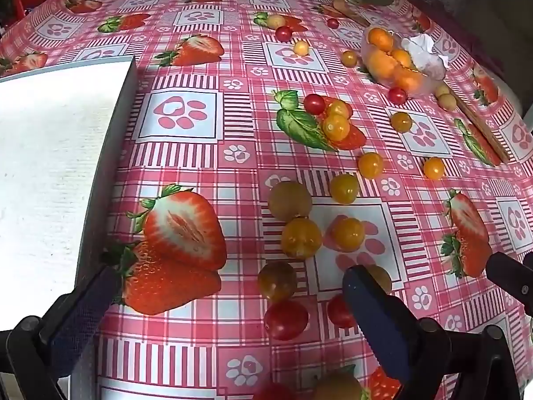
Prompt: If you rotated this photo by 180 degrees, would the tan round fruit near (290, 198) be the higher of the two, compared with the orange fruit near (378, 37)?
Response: Yes.

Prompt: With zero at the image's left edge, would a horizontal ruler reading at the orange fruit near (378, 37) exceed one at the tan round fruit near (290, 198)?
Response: Yes.

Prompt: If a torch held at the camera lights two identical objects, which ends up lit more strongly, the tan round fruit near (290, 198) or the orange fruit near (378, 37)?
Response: The tan round fruit.

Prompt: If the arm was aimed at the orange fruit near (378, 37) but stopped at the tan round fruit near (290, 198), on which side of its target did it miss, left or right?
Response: Left.

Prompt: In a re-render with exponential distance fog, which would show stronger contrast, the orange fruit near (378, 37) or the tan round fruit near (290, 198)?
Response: The tan round fruit.

